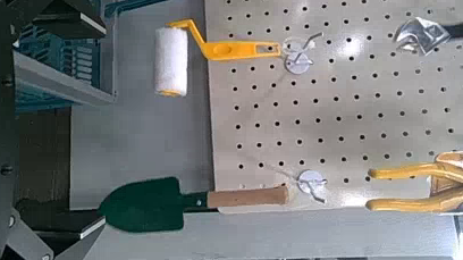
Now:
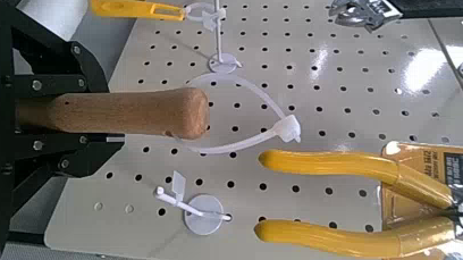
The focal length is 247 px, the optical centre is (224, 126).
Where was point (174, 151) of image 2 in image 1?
[279, 143]
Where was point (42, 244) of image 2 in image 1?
[216, 211]
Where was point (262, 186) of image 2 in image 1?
[343, 159]
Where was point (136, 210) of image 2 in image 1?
[267, 185]
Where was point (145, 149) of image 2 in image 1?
[258, 144]
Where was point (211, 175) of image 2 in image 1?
[308, 156]
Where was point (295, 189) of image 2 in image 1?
[365, 158]
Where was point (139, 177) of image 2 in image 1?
[261, 165]
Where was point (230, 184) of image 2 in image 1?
[322, 160]
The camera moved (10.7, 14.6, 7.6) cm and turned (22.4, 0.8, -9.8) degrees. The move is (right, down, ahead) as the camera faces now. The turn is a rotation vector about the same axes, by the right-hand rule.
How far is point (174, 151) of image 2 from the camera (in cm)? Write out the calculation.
Match in image 1: (279, 143)
Lens distortion: small
Corrected for the turn = (279, 143) rotated by (-22.4, -0.8, 9.8) degrees = (269, 258)
Disparity in y = 258 - 151 = 107 px
Pixels from centre = 258 - 126 = 132 px
Depth = (focal length · move down - pixels from centre · move ahead) / disparity = (247 · 14.6 - 132 · 7.6) / 107 = (3606.2 - 1003.2) / 107 = 2603 / 107 = 24.3 cm
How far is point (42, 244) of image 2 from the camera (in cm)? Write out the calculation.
Match in image 1: (216, 211)
Lens distortion: small
Corrected for the turn = (216, 211) rotated by (-22.4, -0.8, 9.8) degrees = (182, 339)
Disparity in x = 182 - 42 = 140 px
Pixels from centre = 182 - 224 = -42 px
Depth = (focal length · move right - pixels from centre · move ahead) / disparity = (247 · 10.7 - (-42) · 7.6) / 140 = (2642.9 - (-319.2)) / 140 = 2962.1 / 140 = 21.2 cm
